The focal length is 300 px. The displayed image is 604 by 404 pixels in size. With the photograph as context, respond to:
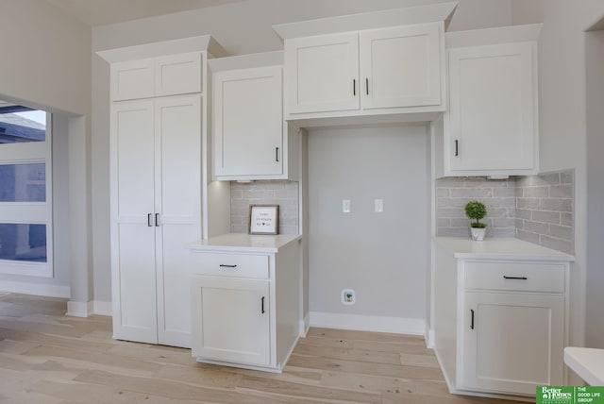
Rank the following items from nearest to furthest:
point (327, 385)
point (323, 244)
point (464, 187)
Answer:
1. point (327, 385)
2. point (464, 187)
3. point (323, 244)

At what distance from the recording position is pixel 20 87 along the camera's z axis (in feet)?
8.53

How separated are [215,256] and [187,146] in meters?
0.94

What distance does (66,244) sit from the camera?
373cm

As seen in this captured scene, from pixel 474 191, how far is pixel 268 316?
72.8 inches

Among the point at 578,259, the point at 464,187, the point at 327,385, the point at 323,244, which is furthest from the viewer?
the point at 323,244

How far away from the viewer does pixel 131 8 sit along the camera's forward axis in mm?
2938

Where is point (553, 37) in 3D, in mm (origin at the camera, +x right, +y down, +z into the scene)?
(1518, -994, 1804)

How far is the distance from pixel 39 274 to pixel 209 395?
3.43 m

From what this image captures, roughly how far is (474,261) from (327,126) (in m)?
1.56

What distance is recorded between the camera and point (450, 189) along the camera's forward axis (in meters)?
2.40

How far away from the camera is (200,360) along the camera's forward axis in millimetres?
2246

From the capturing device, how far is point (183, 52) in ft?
8.00

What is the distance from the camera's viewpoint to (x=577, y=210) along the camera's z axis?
163 centimetres

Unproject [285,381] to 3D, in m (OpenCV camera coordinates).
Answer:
(-0.11, 1.22, 2.02)

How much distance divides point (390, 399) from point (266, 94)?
7.45 ft

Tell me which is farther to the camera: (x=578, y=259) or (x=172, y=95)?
(x=172, y=95)

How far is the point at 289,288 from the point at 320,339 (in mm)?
628

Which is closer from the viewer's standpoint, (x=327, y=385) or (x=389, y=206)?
(x=327, y=385)

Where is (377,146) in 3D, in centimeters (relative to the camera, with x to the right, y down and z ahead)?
(67, -49, 267)

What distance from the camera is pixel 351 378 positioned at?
2.04 meters

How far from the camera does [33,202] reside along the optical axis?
12.7ft
